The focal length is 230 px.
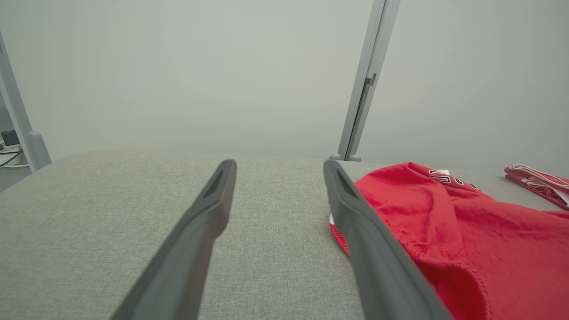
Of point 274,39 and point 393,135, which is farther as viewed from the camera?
point 393,135

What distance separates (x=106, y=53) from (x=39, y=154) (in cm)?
47.0

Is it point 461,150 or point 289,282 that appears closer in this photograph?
point 289,282

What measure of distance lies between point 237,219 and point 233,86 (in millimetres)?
486

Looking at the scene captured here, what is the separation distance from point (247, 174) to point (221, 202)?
0.295m

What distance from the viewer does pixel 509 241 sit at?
244 millimetres

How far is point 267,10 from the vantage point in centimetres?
56.7

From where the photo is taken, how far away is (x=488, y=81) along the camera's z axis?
667 millimetres

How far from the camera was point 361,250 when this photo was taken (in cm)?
6.8

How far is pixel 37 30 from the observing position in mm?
573

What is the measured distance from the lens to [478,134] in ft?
2.472

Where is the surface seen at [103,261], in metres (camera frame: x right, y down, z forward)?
(-0.172, 0.097, 0.216)

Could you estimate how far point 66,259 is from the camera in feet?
0.701

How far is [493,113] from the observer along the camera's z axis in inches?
28.26

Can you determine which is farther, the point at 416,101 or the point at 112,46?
the point at 416,101

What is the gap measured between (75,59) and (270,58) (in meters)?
0.551

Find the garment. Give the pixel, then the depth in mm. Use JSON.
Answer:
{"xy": [478, 241], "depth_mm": 246}

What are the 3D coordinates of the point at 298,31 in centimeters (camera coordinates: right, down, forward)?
(3.6, -34.4, 59.3)
